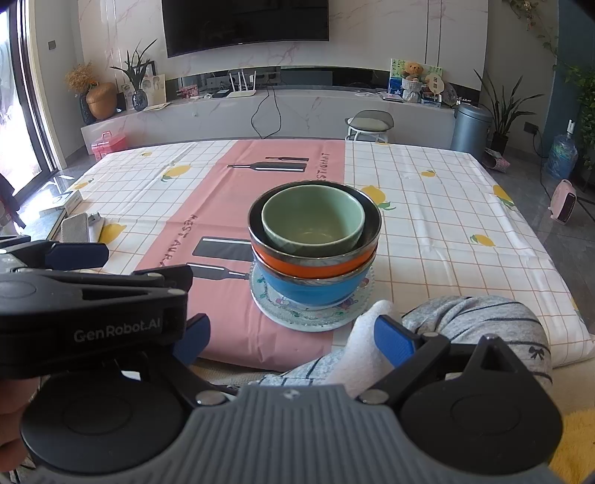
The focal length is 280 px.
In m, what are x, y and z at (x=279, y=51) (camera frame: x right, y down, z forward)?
(-0.098, -1.409, 1.610)

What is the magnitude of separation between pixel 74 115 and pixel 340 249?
2.983 metres

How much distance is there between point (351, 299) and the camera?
30.5 centimetres

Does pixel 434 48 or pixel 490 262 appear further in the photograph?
pixel 434 48

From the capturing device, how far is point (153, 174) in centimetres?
60.5

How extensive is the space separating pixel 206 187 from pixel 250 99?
4.725ft

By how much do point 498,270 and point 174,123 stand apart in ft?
7.030

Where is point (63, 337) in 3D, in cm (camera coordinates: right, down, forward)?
(-6.5, 2.5, 5.6)

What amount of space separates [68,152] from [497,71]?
3806 millimetres

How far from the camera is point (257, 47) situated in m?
1.601

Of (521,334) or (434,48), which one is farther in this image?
(434,48)

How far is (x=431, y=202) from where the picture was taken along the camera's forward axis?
476 millimetres

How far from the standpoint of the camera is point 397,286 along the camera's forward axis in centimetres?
33.6

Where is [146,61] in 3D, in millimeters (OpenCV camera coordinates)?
(-1206, -1551, 1660)

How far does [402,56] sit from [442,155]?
142.6 cm

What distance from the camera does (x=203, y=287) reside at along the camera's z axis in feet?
1.130

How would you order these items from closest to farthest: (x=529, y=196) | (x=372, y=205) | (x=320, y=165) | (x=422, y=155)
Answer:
(x=372, y=205), (x=320, y=165), (x=422, y=155), (x=529, y=196)

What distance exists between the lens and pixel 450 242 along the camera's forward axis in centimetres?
39.5

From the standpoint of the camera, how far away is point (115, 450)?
0.112 feet

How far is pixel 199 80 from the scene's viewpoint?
1.819 m

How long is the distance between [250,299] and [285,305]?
5.0 cm

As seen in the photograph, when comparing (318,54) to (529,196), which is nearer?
(529,196)

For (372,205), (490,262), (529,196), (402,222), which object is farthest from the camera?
(529,196)
